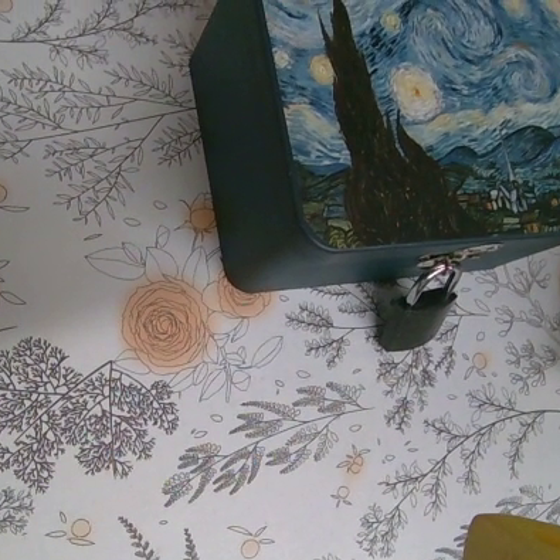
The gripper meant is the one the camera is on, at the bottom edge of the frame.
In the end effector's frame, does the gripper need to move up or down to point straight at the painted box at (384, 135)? Up.
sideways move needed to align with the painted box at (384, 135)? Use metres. Right by 0.064 metres.
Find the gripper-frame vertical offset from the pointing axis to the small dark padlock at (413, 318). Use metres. Down by 0.030 metres.
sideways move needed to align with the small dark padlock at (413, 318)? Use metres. Right by 0.095 metres.
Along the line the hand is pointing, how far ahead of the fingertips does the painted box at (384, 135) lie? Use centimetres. 14.4 centimetres.
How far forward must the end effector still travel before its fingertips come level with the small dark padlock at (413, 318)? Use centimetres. 16.4 centimetres.
